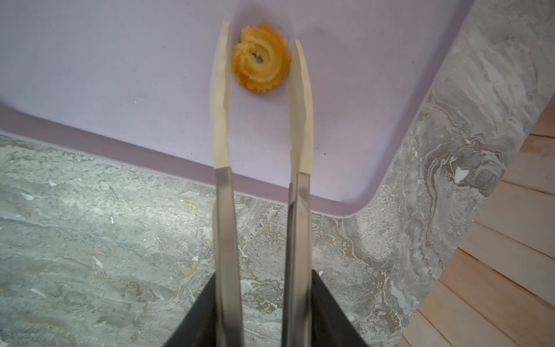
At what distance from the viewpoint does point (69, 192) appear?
144mm

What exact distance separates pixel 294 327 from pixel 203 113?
0.432ft

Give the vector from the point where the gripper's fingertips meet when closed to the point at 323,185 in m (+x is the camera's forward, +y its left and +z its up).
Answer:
(0.092, -0.050, 0.038)

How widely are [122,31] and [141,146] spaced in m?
0.068

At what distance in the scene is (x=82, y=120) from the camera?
0.130 m

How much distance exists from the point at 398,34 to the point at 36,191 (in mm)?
294

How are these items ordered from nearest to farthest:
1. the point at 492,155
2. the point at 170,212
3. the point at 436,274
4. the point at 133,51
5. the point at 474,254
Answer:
the point at 133,51
the point at 170,212
the point at 492,155
the point at 436,274
the point at 474,254

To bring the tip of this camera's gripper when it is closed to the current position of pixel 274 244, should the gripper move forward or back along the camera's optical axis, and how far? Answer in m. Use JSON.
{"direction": "forward", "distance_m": 0.105}

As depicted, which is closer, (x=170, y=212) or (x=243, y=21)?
(x=243, y=21)

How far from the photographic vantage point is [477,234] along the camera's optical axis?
30.4cm

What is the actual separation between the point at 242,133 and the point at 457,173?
0.821 feet

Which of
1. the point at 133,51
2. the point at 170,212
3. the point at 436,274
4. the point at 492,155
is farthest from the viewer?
the point at 436,274

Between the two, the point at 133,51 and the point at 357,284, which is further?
the point at 357,284

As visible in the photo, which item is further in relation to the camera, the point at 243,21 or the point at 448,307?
the point at 448,307

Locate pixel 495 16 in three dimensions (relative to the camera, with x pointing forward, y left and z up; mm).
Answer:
(169, -200, 126)

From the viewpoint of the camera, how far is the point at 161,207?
6.37 inches

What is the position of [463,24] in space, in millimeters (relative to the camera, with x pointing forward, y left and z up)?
(154, -157, 109)

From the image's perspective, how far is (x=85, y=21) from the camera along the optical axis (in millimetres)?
115

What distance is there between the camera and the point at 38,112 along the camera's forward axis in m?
0.124

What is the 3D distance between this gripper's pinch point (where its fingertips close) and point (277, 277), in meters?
0.134

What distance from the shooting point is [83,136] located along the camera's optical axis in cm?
13.1

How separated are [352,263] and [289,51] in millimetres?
225

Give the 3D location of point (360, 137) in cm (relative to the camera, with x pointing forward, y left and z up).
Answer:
(17.7, -8.6, 2.9)

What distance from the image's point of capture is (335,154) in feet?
0.584

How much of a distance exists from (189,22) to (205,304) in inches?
5.77

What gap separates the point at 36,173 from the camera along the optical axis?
0.135m

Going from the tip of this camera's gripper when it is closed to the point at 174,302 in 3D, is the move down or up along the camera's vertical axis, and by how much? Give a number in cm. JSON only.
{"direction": "down", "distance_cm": 7.2}
